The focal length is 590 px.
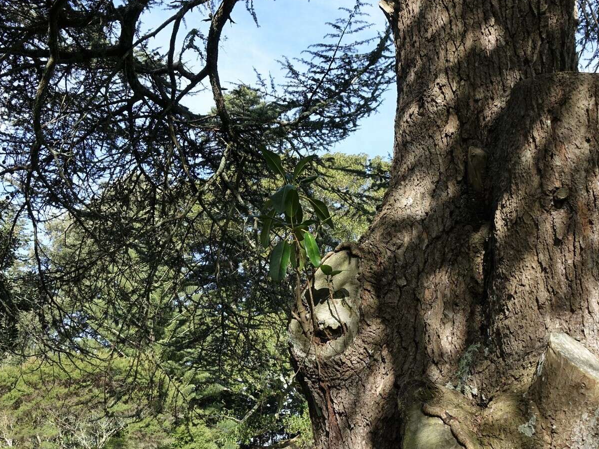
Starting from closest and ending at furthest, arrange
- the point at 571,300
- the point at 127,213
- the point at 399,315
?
the point at 571,300
the point at 399,315
the point at 127,213

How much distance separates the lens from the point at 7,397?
11.7 meters

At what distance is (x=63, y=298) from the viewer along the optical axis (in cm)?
585

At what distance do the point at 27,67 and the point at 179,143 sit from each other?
1.30m

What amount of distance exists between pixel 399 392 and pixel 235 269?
138 inches

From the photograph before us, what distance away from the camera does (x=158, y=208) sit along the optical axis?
621 cm

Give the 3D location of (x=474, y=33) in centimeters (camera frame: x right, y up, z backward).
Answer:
(59, 65, -200)

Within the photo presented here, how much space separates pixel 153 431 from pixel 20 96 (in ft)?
27.6

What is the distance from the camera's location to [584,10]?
2509 millimetres

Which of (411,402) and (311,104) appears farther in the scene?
(311,104)

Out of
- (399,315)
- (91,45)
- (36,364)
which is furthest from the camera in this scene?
(36,364)

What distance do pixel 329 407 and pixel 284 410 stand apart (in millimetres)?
18669

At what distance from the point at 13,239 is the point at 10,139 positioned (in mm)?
1132

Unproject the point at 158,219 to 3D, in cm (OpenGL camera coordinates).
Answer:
(-125, 4, -525)

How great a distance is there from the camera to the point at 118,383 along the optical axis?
9146 mm

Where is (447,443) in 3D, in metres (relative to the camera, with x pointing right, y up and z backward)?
(0.37, -0.55, -1.46)

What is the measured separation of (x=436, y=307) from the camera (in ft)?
5.85

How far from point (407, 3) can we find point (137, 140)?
319cm

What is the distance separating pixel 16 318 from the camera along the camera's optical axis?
455 cm

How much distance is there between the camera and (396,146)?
6.87ft

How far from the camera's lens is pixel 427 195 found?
6.34 ft

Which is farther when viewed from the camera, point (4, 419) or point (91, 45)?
point (4, 419)

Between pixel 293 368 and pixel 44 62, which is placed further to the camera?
pixel 44 62
